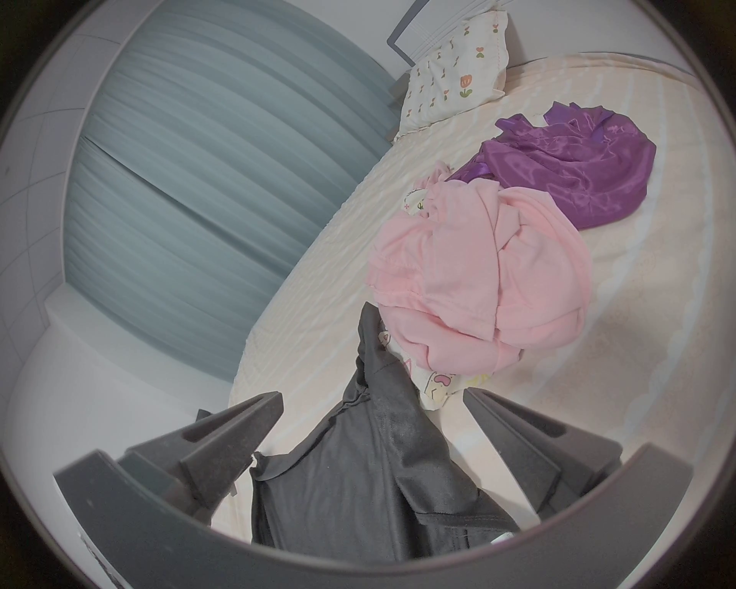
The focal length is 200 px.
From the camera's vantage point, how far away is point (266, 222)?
126.5 cm

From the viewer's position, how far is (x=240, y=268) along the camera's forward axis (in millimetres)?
1388

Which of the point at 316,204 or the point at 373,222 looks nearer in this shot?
the point at 373,222

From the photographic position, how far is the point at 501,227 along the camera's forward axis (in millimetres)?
120

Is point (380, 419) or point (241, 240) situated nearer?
point (380, 419)

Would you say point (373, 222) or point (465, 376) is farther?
point (373, 222)

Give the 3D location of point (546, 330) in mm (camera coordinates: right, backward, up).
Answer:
(117, -102, -23)

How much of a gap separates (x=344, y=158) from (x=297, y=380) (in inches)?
52.43

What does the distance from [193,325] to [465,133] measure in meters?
2.375

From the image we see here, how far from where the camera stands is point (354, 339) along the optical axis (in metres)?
0.329

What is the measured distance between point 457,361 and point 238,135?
5.199ft

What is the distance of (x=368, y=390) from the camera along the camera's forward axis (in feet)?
0.701

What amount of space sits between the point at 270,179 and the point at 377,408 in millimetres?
1438

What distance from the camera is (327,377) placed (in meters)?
0.334

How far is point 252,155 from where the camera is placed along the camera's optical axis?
1.003m

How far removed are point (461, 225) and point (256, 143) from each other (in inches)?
57.56

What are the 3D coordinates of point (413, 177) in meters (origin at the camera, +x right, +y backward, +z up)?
(0.124, -0.483, 0.319)

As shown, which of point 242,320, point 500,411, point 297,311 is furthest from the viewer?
point 242,320

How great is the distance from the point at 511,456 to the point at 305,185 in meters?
1.471

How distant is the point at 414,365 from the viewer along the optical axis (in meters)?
0.179

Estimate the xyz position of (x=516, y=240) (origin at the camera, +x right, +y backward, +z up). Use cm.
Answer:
(10.3, -11.5, 3.8)

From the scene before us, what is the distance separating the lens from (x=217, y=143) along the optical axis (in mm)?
890

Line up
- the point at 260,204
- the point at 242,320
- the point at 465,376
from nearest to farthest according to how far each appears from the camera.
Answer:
the point at 465,376 < the point at 260,204 < the point at 242,320
